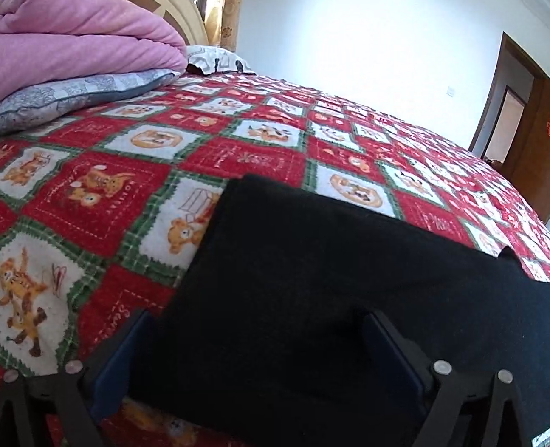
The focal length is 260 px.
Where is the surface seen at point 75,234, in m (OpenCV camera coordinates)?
(-0.117, 0.005, 0.120)

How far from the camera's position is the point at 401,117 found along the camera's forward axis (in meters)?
2.075

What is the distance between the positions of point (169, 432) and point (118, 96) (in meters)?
0.476

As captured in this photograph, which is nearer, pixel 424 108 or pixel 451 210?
pixel 451 210

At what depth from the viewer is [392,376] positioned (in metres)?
0.074

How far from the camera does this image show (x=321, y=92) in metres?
1.166

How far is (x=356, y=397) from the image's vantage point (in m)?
0.079

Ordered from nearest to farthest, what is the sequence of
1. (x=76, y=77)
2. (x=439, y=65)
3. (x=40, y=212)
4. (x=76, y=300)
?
(x=76, y=300), (x=40, y=212), (x=76, y=77), (x=439, y=65)

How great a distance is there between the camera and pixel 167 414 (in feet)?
0.246

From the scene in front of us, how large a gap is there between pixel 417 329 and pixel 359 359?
0.124 feet

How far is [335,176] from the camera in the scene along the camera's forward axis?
9.50 inches

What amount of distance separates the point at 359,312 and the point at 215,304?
0.201 feet

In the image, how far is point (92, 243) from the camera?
0.395 ft

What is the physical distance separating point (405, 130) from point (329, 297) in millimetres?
933

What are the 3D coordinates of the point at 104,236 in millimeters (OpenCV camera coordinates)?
(-97, 6, 126)

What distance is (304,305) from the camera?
104 millimetres

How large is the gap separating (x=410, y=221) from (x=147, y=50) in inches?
21.09

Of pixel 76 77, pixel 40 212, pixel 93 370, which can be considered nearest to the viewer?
pixel 93 370

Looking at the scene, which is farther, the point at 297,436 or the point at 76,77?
the point at 76,77

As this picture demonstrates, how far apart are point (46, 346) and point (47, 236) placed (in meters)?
0.070

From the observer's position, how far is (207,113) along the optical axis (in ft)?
1.090

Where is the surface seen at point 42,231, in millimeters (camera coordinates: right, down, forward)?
(-143, 2, 113)

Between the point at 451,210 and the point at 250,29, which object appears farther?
the point at 250,29
